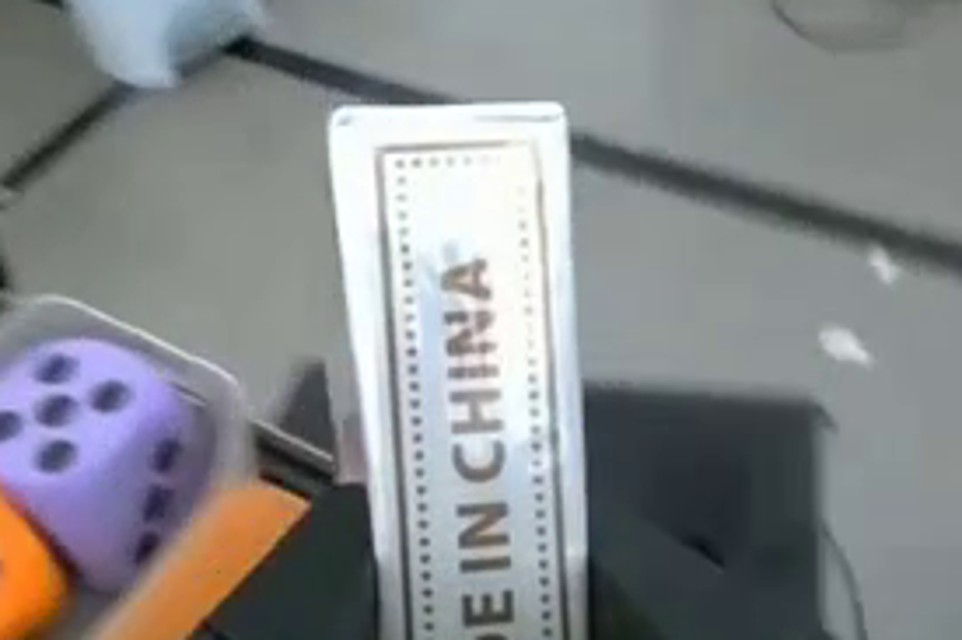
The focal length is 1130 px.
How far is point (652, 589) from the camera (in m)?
0.082
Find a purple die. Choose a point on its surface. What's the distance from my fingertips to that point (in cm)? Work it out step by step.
Where the fingertips would meet: pixel (476, 534), depth ≈ 10.9 cm
Purple die: pixel (85, 428), depth ≈ 45.4 cm
Ahead = object depth - fingertip depth = 45.4 - 10.9 = 34.5 cm
Right of the fingertips ≈ -12.4 cm
Down from the fingertips ≈ 1.6 cm
Straight-line distance = sqrt(ahead^2 + right^2 + down^2) = sqrt(34.5^2 + (-12.4)^2 + 1.6^2) = 36.7 cm
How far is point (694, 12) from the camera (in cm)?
214.7
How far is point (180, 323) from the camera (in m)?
1.790
